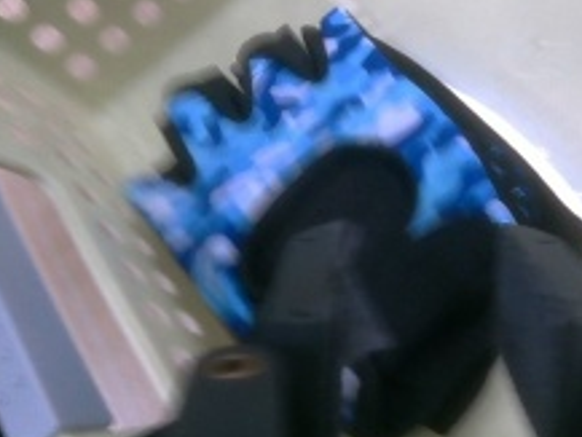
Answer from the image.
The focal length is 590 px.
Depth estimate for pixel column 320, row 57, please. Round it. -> roughly 18 centimeters
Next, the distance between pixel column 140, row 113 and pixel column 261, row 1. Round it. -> roughly 6 centimeters
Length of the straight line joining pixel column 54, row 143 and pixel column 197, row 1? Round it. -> roughly 7 centimeters
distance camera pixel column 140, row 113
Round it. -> roughly 23 centimeters
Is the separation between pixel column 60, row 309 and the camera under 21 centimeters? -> yes
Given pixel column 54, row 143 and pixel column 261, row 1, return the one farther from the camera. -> pixel column 261, row 1
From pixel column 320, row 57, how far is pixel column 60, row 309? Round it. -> roughly 11 centimeters
